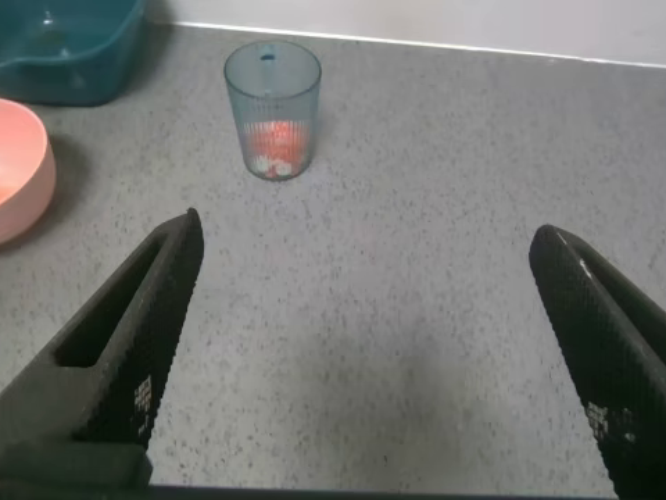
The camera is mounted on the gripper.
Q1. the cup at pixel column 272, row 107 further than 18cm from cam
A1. yes

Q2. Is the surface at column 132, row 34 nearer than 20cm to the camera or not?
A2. no

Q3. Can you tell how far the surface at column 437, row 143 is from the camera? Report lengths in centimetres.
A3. 50.7

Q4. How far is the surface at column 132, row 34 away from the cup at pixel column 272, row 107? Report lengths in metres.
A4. 0.226

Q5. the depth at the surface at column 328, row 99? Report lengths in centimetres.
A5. 53.7

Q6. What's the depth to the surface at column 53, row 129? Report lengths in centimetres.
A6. 48.1

